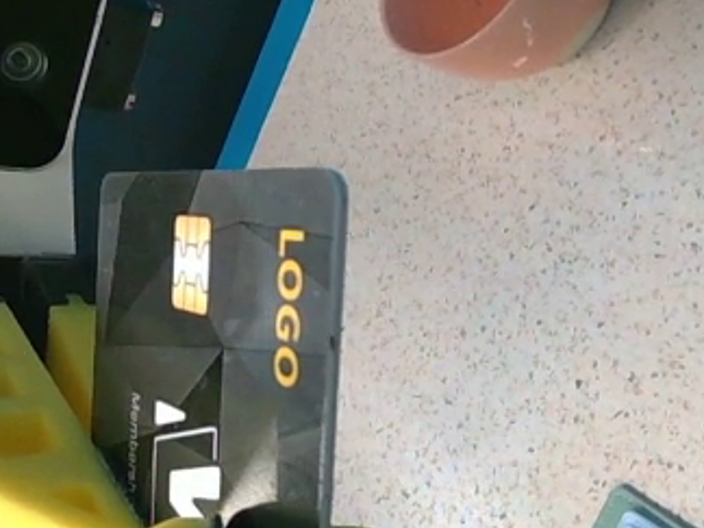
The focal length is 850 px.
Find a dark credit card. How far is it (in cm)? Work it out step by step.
Location: (222, 264)
Edge pixels: (216, 512), (223, 171)
Size in pixels = √((223 - 216)² + (512 - 171)²) = 341 px
Actual size ≈ 3.7 cm
Distance = focal length × actual size / size in pixels = 850 × 3.7 / 341 = 9.2 cm
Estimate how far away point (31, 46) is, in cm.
15.6
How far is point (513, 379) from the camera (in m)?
0.421
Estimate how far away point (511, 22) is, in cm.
38.6
